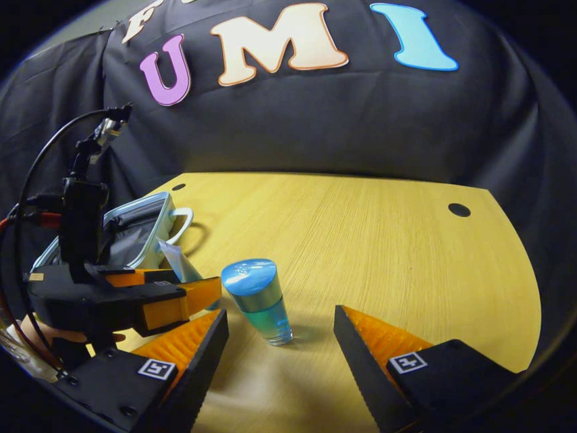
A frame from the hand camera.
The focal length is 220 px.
### By what amount is the wooden table at 360,242 deeper than the point at 177,262? Use cm.
13.9

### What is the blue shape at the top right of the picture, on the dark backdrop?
A letter I

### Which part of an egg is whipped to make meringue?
The egg white

### The wooden table at 360,242 and the point at 177,262: distance? Use cm.
29.3

### How much distance separates the camera from the spot at 418,230? Use cm.
36.5

### Which is further off, the spot at 260,323 or the spot at 355,86?
spot at 355,86

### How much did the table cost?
The photo can't show what the table cost, so I can't tell.

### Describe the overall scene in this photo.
A gripper with black and orange fingers reaches over a light wooden table, where a small container with a shiny blue top stands. Another robotic gripper and a pale basket-like container are on the left. Dark fabric hangs behind the table, with large colourful letters on it.

